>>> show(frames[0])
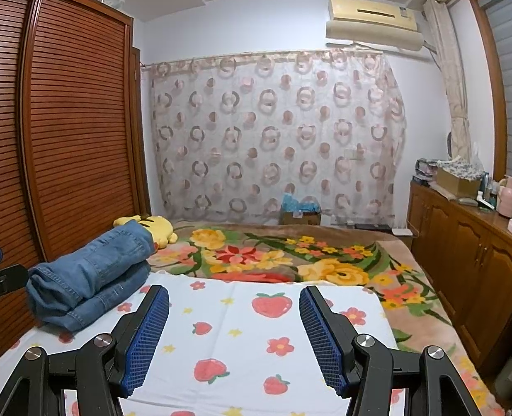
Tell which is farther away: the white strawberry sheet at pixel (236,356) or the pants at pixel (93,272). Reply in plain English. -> The pants are the farther one.
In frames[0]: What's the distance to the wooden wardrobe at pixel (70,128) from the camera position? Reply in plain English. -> 0.87 m from the camera.
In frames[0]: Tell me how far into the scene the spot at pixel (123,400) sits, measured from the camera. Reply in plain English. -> 0.26 m or so.
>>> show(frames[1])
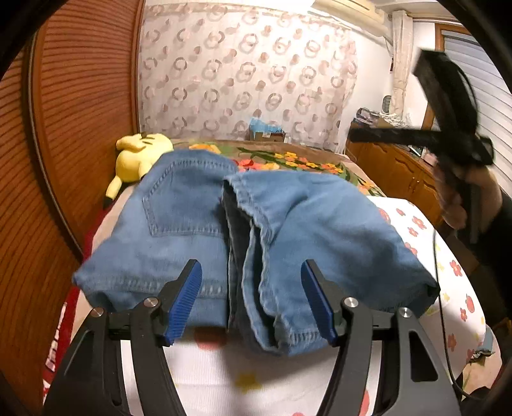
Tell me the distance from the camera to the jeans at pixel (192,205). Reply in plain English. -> Roughly 0.24 m from the viewpoint.
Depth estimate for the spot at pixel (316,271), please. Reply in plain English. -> 0.09 m, roughly.
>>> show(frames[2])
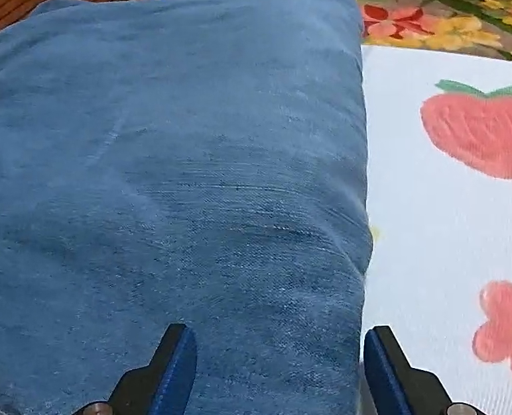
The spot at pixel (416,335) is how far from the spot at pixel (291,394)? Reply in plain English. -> About 0.04 m.
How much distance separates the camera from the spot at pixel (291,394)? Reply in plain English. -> Approximately 0.10 m.
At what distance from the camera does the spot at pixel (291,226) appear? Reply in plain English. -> 0.12 m.
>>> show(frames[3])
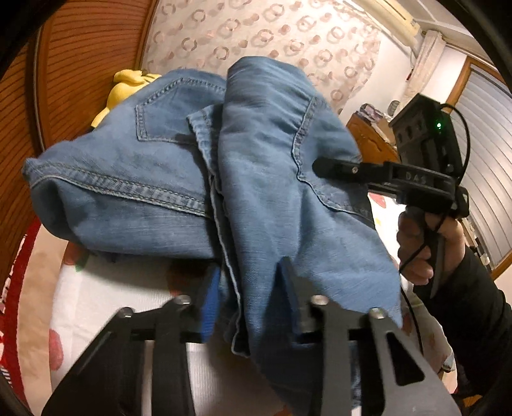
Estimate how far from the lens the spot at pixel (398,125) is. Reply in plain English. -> Estimated at 0.19 m.
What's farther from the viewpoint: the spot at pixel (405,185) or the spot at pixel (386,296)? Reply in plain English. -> The more distant is the spot at pixel (405,185).
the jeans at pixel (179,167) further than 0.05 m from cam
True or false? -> True
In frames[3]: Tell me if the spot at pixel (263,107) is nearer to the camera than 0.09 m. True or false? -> False
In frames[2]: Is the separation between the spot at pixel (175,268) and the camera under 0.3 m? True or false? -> True
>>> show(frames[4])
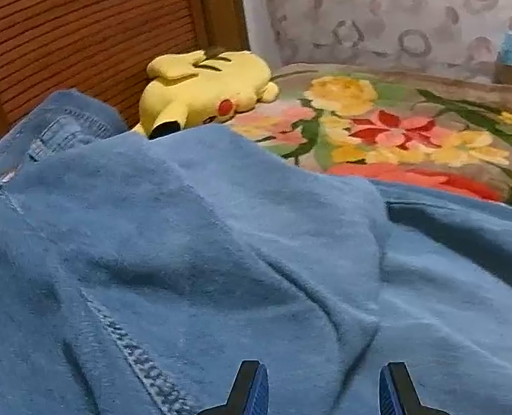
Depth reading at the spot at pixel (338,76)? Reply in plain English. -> It's about 1.31 m away.
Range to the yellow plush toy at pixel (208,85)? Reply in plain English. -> Maybe 1.11 m.
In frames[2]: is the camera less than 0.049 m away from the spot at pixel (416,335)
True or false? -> False
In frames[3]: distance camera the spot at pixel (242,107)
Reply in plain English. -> Estimated at 0.14 m.
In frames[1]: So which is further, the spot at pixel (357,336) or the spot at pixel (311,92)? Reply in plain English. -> I think the spot at pixel (311,92).
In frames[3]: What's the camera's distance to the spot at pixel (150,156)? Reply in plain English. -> 0.12 m, roughly.
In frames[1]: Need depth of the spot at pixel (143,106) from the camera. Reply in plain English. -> Around 1.52 m.
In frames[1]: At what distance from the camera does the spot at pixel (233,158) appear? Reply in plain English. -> I'd say 1.08 m.
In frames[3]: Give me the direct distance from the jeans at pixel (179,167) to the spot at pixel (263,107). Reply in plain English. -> That's roughly 0.08 m.
